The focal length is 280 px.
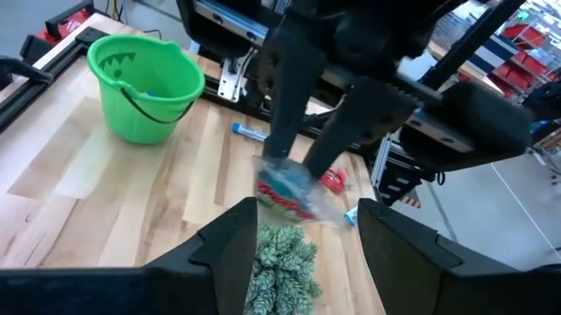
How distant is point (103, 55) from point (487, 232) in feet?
10.531

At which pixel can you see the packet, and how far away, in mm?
[285, 188], 126 mm

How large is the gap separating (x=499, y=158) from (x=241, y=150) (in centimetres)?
50.5

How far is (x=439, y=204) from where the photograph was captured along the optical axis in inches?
100.54

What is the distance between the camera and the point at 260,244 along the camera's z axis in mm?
334

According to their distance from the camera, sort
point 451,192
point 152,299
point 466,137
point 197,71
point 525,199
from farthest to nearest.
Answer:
point 525,199 > point 451,192 > point 197,71 > point 466,137 > point 152,299

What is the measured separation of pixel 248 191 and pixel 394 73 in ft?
1.417

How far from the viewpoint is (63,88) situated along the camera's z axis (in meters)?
0.498

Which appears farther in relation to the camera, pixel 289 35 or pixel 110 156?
pixel 110 156

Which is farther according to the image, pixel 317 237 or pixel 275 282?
pixel 317 237

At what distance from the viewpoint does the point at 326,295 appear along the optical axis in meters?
0.473

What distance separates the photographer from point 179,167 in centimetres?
50.5

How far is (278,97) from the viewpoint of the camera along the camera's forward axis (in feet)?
0.440

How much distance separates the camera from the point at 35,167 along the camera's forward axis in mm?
392

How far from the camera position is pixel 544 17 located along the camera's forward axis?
3172 millimetres

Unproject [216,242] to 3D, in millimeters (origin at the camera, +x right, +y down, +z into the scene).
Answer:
(-16, 20, 69)

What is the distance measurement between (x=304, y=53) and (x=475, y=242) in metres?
2.901

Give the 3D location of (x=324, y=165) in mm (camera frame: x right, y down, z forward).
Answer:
(20, 3, 135)
